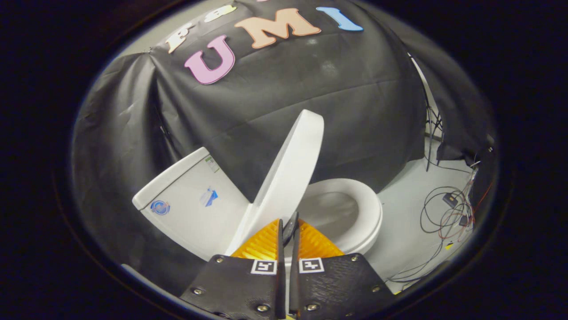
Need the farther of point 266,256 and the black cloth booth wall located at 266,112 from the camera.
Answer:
The black cloth booth wall located at 266,112 is the more distant one.
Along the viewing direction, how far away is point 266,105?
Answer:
Around 63.7 centimeters.
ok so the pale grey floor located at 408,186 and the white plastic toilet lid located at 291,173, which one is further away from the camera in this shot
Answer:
The pale grey floor, I'd say.
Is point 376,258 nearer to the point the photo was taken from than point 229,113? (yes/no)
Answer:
yes
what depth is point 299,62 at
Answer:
Roughly 50.4 centimeters from the viewpoint.
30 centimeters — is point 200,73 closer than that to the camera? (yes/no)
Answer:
no
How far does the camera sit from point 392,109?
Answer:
The camera is 53.5 centimeters from point 392,109.
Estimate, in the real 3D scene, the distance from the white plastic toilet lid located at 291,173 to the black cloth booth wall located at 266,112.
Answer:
About 61.2 centimeters, straight-line.
